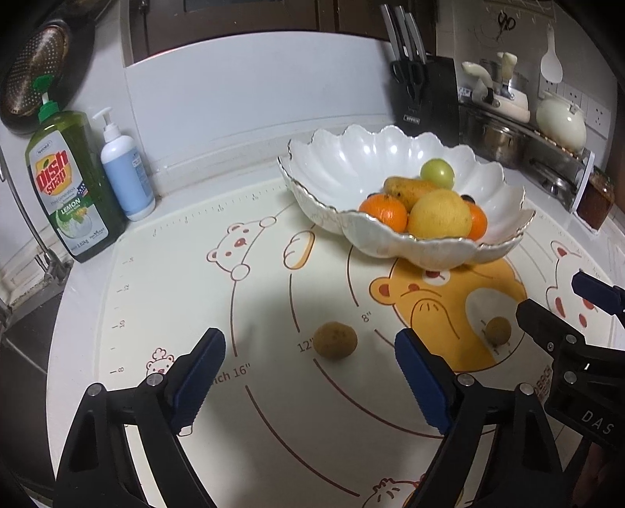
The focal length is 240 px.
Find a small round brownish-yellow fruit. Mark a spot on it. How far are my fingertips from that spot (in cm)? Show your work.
Where the fingertips would meet: at (309, 328), depth ≈ 13.1 cm
Small round brownish-yellow fruit: at (335, 341), depth ≈ 14.1 cm
Ahead = object depth − fingertip depth = 14.1 − 13.1 = 1.0 cm
Right of the fingertips ≈ 1.6 cm
Down from the fingertips ≈ 1.1 cm
Straight-line distance = √(ahead² + right² + down²) = √(1.0² + 1.6² + 1.1²) = 2.2 cm
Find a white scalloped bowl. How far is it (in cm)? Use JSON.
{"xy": [331, 173], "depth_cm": 30.2}
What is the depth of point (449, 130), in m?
0.412
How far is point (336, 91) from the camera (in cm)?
38.2
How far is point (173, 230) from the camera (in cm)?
27.3
